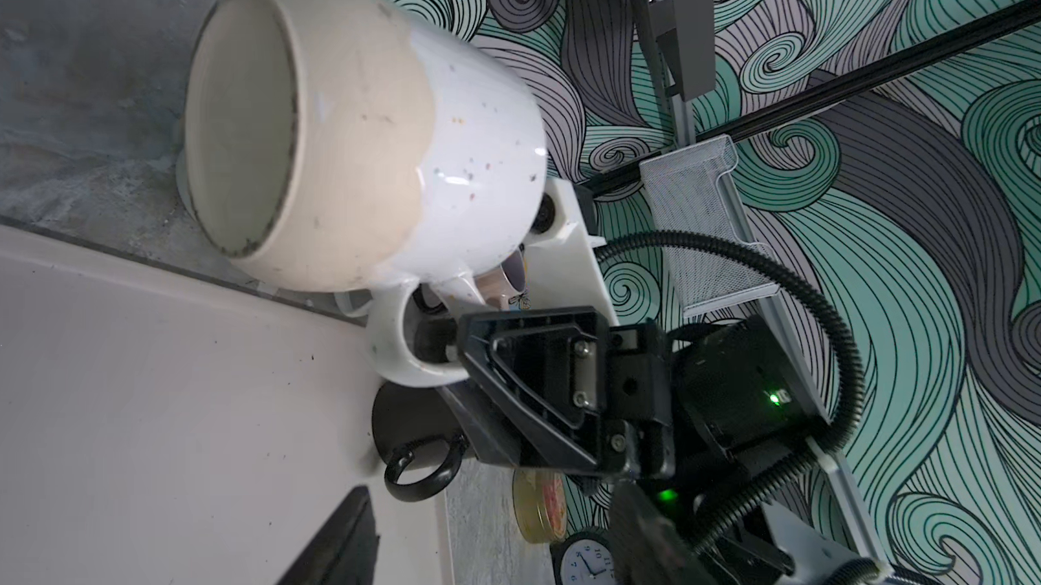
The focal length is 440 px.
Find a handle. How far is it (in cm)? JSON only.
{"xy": [433, 482], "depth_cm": 32.6}
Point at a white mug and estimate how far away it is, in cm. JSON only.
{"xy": [368, 151], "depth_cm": 10.2}
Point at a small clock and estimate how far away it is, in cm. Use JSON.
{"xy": [584, 574], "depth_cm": 60.6}
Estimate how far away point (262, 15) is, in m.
0.102
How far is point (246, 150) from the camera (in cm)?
10.9
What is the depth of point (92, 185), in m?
0.250
